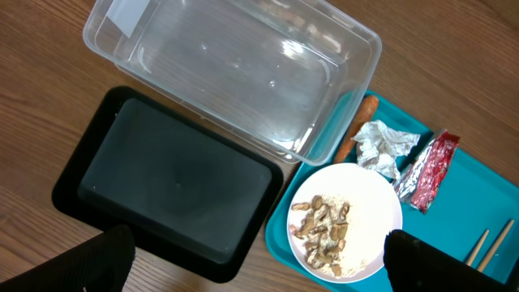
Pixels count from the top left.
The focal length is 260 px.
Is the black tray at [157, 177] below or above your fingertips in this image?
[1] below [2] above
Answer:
[2]
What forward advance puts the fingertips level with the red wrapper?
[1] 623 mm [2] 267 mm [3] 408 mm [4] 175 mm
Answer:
[2]
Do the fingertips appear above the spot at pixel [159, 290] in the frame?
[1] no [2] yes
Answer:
[2]
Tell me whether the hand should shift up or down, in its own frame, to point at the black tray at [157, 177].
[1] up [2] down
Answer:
[2]
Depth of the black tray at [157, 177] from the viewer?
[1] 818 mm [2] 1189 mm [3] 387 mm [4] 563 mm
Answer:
[3]
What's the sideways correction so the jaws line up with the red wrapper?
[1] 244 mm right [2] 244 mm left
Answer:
[1]
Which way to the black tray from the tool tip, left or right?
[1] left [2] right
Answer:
[1]
